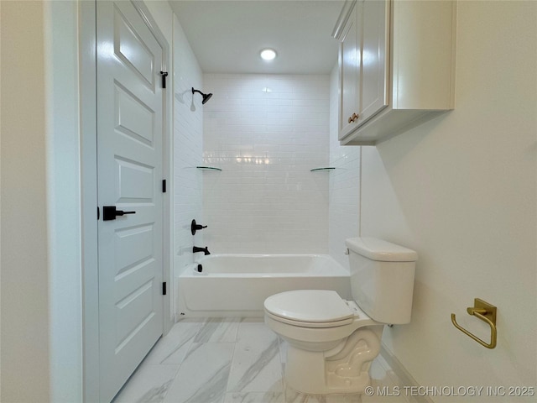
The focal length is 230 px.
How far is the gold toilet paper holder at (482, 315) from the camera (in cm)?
77.8
